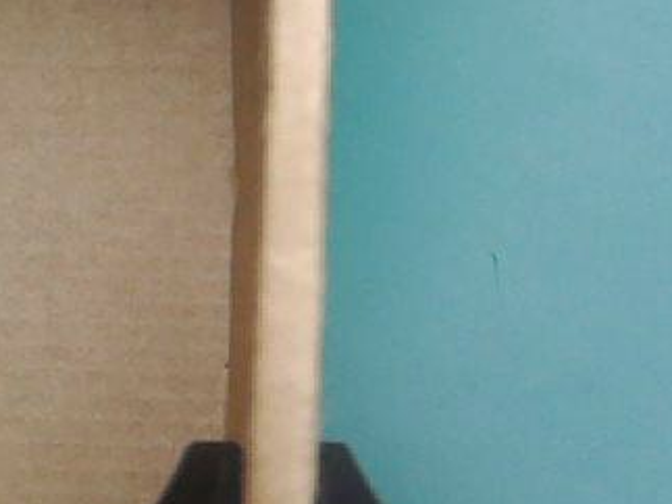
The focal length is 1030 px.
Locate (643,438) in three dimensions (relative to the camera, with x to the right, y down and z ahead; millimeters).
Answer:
(107, 65, 372)

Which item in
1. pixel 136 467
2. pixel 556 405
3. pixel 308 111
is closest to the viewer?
pixel 308 111

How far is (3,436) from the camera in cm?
16.1

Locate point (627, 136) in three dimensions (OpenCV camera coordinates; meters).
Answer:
(0.119, -0.047, 0.433)

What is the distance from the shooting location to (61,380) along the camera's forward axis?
0.534 feet

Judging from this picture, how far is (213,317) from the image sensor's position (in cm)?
16.4

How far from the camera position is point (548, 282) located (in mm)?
404

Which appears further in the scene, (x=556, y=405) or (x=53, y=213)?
(x=556, y=405)

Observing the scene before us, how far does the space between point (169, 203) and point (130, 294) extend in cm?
1.6

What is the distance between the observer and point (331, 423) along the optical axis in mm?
383

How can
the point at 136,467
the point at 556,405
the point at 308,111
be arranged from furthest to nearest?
the point at 556,405 → the point at 136,467 → the point at 308,111

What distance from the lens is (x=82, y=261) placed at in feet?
0.54

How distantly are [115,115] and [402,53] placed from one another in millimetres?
309

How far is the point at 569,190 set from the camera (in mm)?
423

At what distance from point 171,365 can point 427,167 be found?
0.928 ft

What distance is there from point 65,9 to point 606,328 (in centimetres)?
27.3

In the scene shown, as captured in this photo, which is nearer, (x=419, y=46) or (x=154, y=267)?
(x=154, y=267)

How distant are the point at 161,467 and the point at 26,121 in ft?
0.20

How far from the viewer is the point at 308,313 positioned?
0.09m

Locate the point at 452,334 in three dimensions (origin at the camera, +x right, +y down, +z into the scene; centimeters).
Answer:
(4.4, 3.1, 39.7)

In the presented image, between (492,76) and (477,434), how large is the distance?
0.533 ft

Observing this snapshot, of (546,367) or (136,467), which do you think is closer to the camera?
(136,467)

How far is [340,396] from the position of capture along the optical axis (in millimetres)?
388
